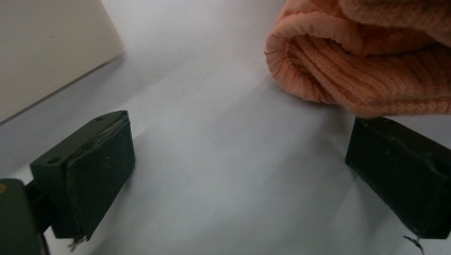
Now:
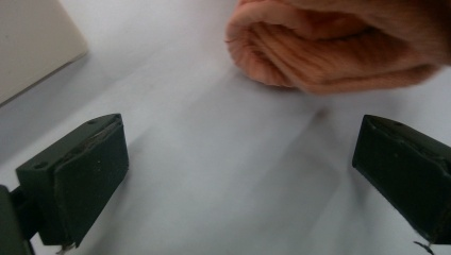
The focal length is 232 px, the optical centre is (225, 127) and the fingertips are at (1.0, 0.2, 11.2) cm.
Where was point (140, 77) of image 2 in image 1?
[173, 82]
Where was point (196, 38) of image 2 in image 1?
[232, 45]
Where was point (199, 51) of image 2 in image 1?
[234, 59]
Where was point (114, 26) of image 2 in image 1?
[151, 29]
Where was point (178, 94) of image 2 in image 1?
[208, 102]
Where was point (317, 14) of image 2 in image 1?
[368, 28]
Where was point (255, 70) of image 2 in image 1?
[294, 84]
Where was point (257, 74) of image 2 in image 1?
[296, 89]
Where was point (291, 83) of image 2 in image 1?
[333, 100]
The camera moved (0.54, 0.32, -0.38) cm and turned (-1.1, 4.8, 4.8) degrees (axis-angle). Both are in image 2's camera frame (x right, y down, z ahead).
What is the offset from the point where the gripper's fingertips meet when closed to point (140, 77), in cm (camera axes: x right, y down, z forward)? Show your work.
Same point in image 1: (173, 82)
Lens distortion: small
With the camera's turn undone = (173, 82) rotated by (1.1, -4.8, -4.8) degrees = (148, 82)
Parallax in x = 148 − 140 = 8 px, too small to triangulate
Depth by eye ≈ 11.9 cm
Right of the camera = (x − centre x) × depth ÷ focal length = (140 − 225) × 11.9 ÷ 232 = -4.4 cm
Down from the camera = (y − centre y) × depth ÷ focal length = (77 − 127) × 11.9 ÷ 232 = -2.6 cm
Offset = (right, down, depth) − fingertips = (-4.4, -2.6, 11.9) − (1.0, 0.2, 11.2) = (-5.4, -2.8, 0.7) cm
Would the fingertips close on that exact spot? no
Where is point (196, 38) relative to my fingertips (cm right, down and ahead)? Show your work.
Same point in image 1: (232, 45)
Lens distortion: small
With the camera's turn undone = (232, 45) rotated by (1.1, -4.8, -4.8) degrees = (205, 40)
Parallax in x = 205 − 196 = 9 px, too small to triangulate
Depth by eye ≈ 13.2 cm
Right of the camera = (x − centre x) × depth ÷ focal length = (196 − 225) × 13.2 ÷ 232 = -1.6 cm
Down from the camera = (y − centre y) × depth ÷ focal length = (38 − 127) × 13.2 ÷ 232 = -5.1 cm
Offset = (right, down, depth) − fingertips = (-1.6, -5.1, 13.2) − (1.0, 0.2, 11.2) = (-2.6, -5.3, 2.0) cm
Would the fingertips close on that exact spot? no
